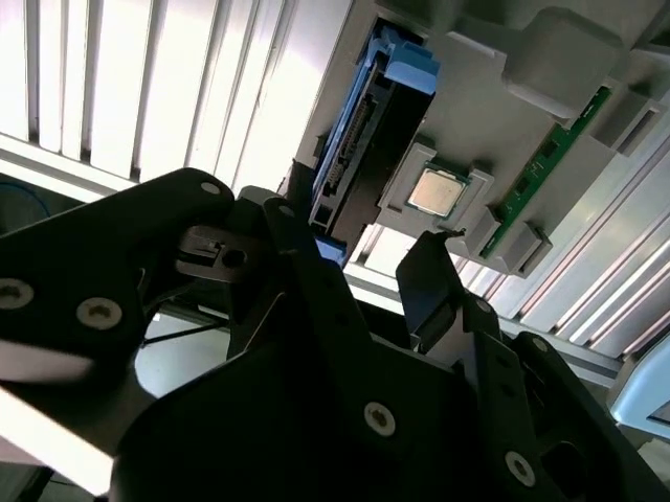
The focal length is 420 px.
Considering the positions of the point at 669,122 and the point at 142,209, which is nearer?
the point at 142,209

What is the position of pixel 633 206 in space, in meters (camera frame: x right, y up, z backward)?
(0.227, 0.032, -0.309)

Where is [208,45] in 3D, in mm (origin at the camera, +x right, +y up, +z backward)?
(-83, 135, -273)

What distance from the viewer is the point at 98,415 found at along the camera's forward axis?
6.1 centimetres

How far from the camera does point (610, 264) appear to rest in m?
0.339

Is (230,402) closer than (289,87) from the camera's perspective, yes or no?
Yes

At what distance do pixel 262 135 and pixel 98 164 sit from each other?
13.8 centimetres

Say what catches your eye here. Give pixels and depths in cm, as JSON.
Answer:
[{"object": "disk", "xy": [358, 145], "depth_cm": 14.8}]

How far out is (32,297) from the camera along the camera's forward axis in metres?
0.061

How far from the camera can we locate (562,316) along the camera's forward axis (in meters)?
0.377

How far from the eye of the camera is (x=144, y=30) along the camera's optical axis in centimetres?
27.1

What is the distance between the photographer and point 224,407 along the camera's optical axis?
0.208 feet

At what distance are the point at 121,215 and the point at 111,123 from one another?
0.886 ft

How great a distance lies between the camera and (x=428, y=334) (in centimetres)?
12.7

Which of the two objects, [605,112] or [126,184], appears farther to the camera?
[126,184]

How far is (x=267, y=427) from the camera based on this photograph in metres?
0.063

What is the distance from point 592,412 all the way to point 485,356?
0.108ft

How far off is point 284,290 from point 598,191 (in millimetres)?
302
